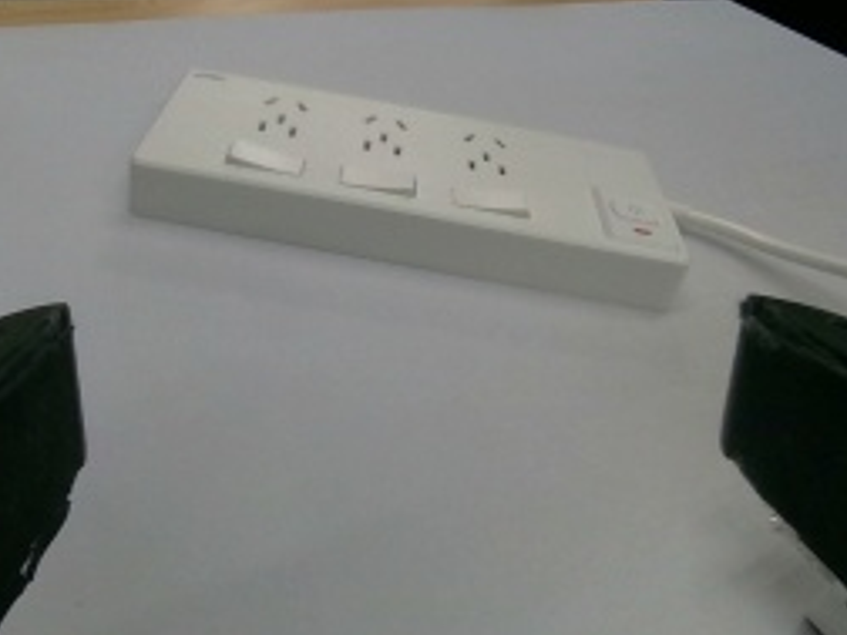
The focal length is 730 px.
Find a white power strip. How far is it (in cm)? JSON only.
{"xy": [273, 162], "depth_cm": 28.1}
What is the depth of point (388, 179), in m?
0.282
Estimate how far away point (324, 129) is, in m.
0.308
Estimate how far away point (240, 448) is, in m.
0.210
